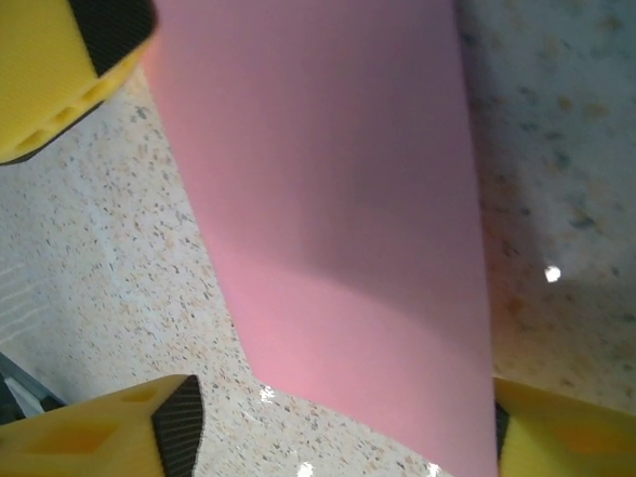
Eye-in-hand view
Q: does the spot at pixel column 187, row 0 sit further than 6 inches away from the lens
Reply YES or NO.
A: NO
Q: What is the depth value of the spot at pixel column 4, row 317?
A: 0.428 meters
